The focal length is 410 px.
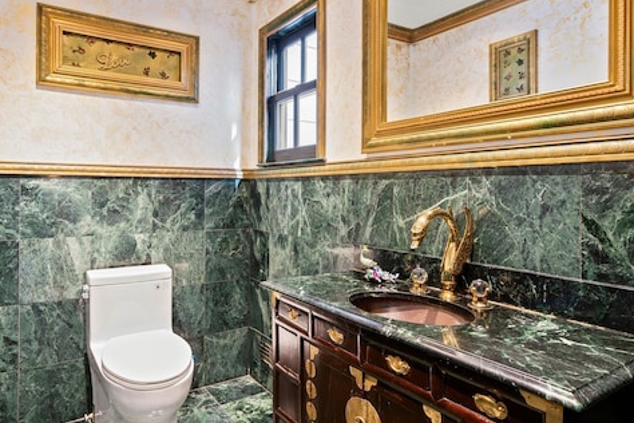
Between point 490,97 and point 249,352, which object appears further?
point 249,352

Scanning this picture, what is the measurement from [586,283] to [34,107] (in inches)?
106

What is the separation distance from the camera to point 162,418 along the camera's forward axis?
1.85 m

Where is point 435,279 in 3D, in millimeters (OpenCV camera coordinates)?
(476, 273, 1745)

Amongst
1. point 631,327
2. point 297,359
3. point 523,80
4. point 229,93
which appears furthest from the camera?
point 229,93

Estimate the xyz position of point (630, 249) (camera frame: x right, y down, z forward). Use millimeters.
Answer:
(858, 102, 1225)

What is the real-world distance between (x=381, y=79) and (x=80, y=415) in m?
2.54

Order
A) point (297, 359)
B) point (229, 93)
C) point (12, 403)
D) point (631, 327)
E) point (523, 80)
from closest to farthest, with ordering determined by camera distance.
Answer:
point (631, 327) → point (523, 80) → point (297, 359) → point (12, 403) → point (229, 93)

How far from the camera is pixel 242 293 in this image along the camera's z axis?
2.98 metres

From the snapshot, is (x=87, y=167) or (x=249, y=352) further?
(x=249, y=352)

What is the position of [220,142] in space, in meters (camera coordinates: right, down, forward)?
(-0.70, -0.50, 2.87)

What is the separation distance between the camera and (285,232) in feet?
8.61

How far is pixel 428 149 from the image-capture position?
177 centimetres

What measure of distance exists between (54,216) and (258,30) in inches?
72.9

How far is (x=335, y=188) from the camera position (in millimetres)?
2255

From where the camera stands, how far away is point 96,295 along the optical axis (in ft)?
7.33

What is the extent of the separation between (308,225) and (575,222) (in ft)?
4.56

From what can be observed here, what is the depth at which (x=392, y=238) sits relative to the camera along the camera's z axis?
6.34 ft

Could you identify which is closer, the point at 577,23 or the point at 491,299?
the point at 577,23

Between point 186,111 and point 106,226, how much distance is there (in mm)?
924

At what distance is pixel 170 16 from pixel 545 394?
2.79 meters

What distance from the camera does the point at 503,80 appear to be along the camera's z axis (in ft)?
4.96

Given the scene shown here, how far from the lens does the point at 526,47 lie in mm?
1449
